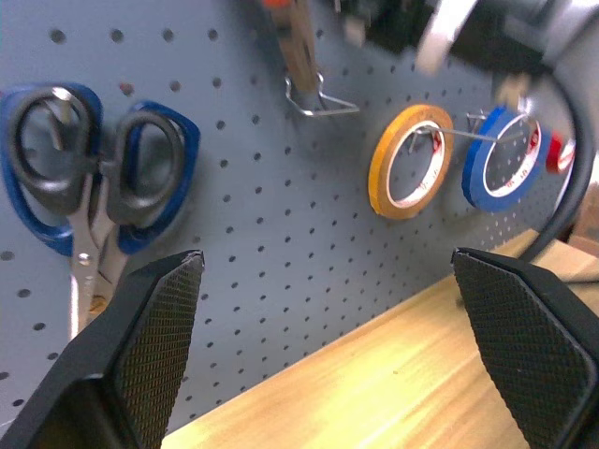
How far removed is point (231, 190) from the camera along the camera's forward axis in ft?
0.818

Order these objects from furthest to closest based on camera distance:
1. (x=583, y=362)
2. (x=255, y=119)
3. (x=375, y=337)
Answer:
(x=375, y=337)
(x=255, y=119)
(x=583, y=362)

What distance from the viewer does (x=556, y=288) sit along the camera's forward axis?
0.074 m

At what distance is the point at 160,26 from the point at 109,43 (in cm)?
2.6

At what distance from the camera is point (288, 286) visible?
335 millimetres

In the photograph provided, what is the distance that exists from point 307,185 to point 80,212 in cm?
16.2

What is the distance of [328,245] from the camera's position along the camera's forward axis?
1.105 feet

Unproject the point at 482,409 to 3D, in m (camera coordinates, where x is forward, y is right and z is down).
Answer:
(0.334, 0.167, 0.167)

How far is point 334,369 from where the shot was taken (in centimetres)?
36.6

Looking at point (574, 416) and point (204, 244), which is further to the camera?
point (204, 244)

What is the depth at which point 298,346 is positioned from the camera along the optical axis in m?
0.376

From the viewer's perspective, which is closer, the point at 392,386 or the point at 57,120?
the point at 57,120

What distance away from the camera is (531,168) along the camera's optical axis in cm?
41.7

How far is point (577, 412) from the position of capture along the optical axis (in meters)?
0.061

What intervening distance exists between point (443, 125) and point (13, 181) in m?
0.313

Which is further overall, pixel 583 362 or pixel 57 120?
pixel 57 120

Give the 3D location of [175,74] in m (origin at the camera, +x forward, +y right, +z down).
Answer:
(0.197, -0.066, -0.082)

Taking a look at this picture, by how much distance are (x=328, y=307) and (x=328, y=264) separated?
5.6 cm

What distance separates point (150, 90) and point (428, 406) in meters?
0.340

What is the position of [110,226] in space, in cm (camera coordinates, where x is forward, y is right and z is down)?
(18.1, -9.3, 0.0)

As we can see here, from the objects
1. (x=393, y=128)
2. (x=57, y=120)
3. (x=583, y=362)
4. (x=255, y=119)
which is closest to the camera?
(x=583, y=362)

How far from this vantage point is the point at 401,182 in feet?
1.126

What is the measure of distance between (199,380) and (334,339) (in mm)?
146
